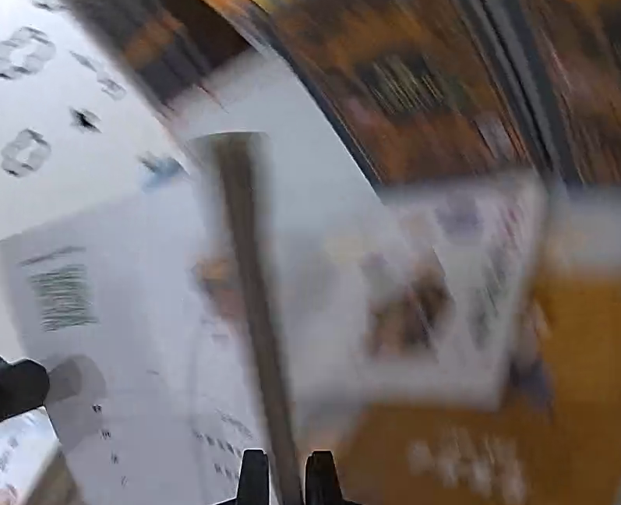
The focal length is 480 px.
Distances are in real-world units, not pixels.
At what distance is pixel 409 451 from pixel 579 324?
124mm

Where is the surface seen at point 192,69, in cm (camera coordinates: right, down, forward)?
(-15.4, -25.6, 61.3)

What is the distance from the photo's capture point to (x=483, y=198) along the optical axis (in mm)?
400

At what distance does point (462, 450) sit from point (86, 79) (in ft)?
6.268

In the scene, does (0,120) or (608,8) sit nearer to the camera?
(608,8)

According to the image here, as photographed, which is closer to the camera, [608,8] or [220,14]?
[608,8]

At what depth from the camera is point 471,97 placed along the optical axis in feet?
1.260

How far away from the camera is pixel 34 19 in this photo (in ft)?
4.946

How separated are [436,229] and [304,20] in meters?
0.225

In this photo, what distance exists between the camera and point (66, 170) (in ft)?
5.280

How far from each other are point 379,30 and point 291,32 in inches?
3.62

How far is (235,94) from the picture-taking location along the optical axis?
582 millimetres

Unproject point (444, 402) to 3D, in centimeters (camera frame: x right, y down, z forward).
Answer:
(7.9, 8.4, 25.9)

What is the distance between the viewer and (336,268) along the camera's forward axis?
44.1cm

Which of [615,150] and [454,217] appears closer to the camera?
[615,150]

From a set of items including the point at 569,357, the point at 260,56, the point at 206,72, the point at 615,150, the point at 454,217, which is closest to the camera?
the point at 569,357

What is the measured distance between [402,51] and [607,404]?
1.038 ft

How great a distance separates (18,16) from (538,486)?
2062mm

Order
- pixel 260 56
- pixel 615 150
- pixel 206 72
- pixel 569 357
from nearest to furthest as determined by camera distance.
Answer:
pixel 569 357
pixel 615 150
pixel 260 56
pixel 206 72

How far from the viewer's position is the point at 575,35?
274 mm

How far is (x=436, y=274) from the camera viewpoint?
13.86 inches

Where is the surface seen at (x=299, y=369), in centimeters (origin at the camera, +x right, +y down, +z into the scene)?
(-0.8, 8.8, 35.4)

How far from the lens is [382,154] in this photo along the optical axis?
0.496 metres
